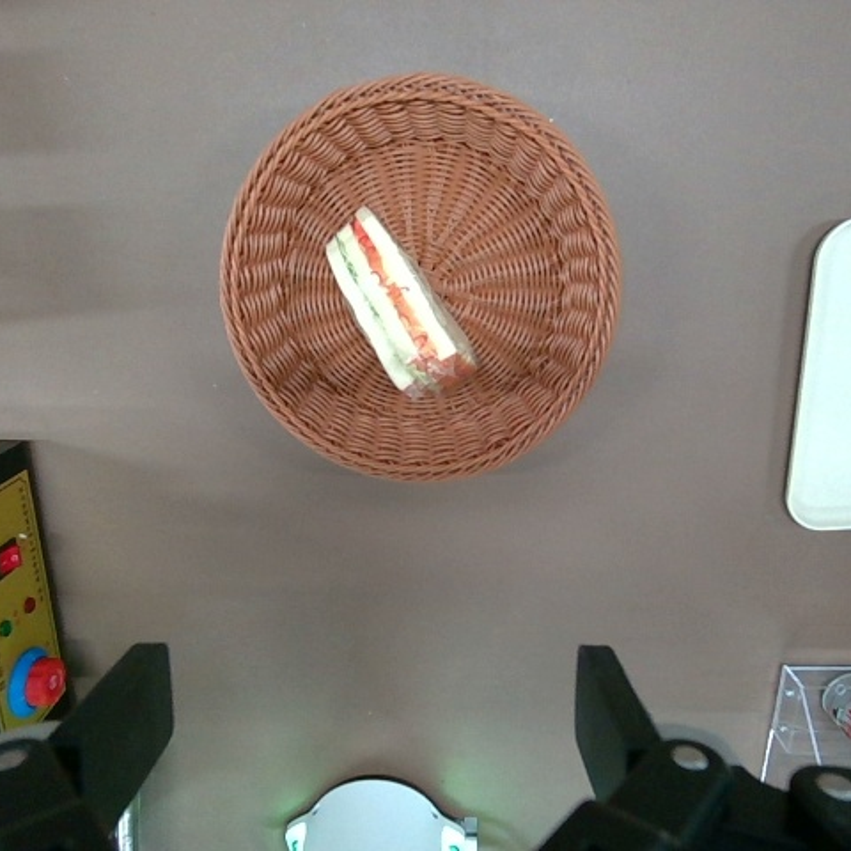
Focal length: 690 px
Operator: How far is the basket @ [474, 181] beyond where the jaws currently end, along the gripper axis, in cm? Digits only.
Robot: 38.9
Operator: Is the basket @ [474, 181] leftward or rightward of the gripper?
Robot: right
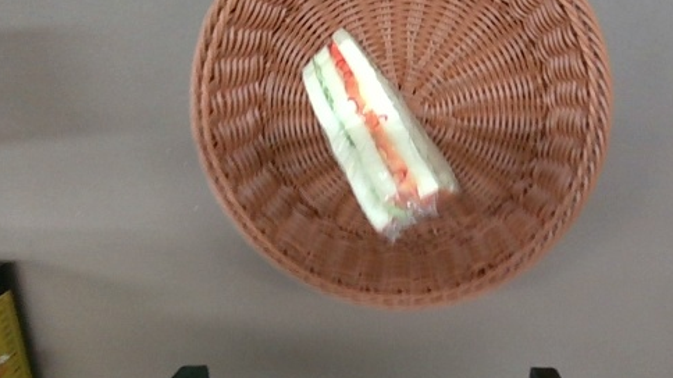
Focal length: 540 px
Operator: How far is the basket @ [463, 7] beyond where the jaws currently end, along the gripper axis, in cm? Digits only.
Robot: 25.6
Operator: Is the basket @ [463, 7] leftward or rightward of the gripper?
Robot: right
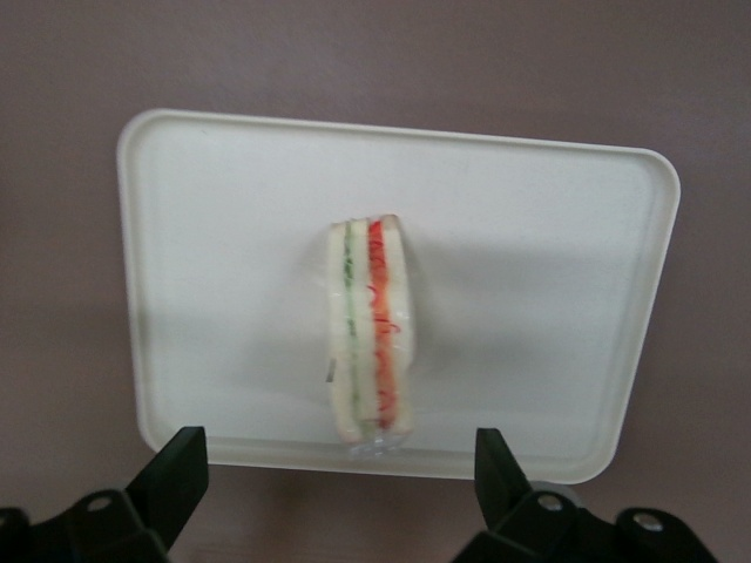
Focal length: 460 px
Operator: How far is the tray @ [538, 239] beyond where the jaws currently end, along the gripper axis, in cm? Digits only.
Robot: 17.1
Operator: Is the tray @ [538, 239] leftward or rightward of the gripper?
Robot: right
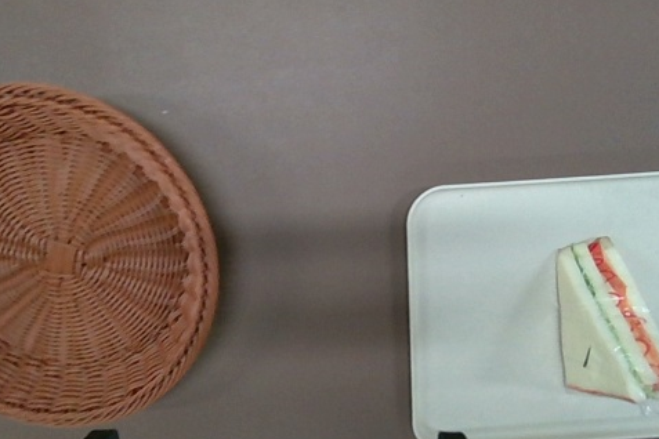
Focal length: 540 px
Operator: How far is the basket @ [47, 262] beyond where the jaws currently end, along the gripper axis, in cm? Digits only.
Robot: 32.8
Operator: Is the basket @ [47, 262] leftward or rightward of the gripper?
Robot: left
